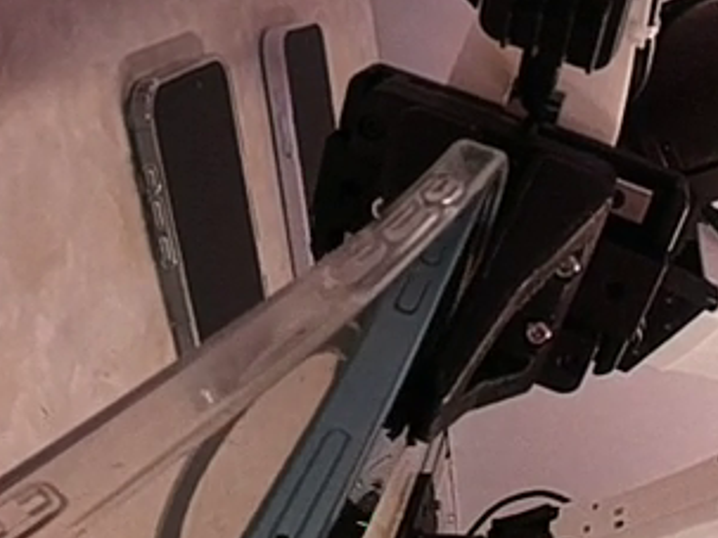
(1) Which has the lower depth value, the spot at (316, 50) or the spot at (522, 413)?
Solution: The spot at (316, 50)
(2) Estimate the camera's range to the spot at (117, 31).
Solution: 0.290 m
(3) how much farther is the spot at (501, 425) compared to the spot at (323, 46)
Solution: 0.380 m
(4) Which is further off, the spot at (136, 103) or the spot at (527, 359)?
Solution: The spot at (136, 103)
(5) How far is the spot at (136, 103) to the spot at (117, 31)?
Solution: 0.028 m
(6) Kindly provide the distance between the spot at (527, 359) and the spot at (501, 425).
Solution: 0.677 m
